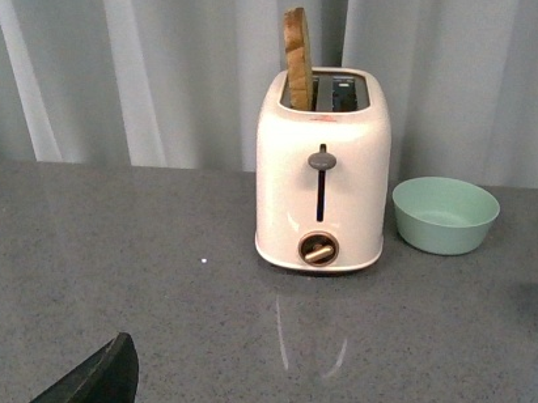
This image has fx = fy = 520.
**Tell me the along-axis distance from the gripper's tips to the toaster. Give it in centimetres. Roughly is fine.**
35cm

